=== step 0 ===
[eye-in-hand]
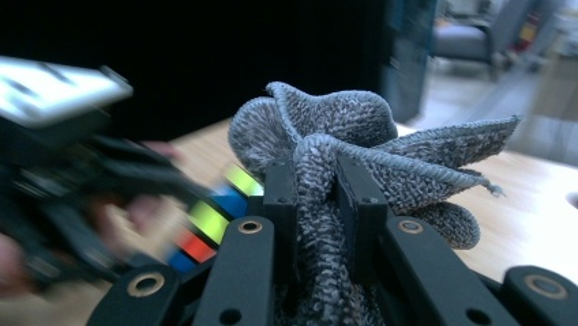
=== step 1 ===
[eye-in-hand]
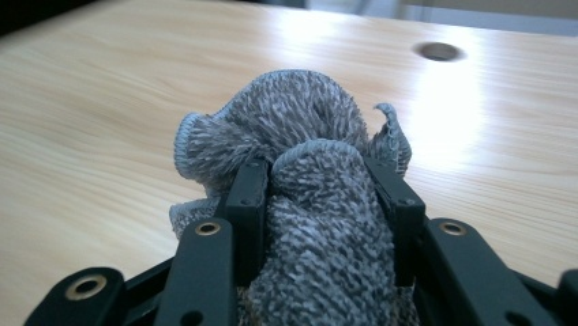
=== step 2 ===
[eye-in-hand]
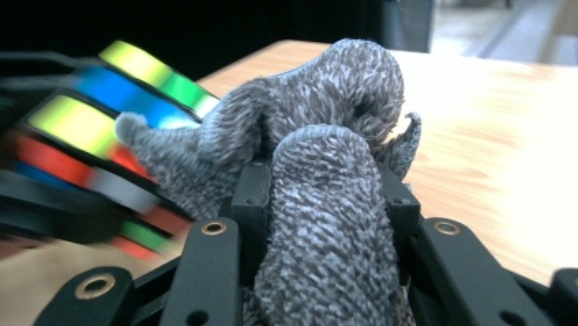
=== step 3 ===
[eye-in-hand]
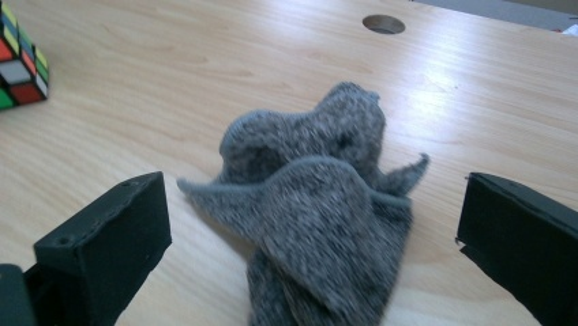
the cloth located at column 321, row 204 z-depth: 12 cm
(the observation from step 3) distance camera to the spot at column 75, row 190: 19 cm
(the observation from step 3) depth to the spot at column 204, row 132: 22 cm
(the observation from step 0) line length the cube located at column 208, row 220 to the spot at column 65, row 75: 12 cm
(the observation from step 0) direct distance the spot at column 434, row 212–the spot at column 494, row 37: 320 cm
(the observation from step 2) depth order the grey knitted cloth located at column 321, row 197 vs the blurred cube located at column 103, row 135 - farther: the blurred cube
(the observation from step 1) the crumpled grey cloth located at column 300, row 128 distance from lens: 10 cm
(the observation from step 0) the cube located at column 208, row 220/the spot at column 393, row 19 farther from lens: the spot at column 393, row 19
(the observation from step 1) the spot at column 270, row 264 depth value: 7 cm
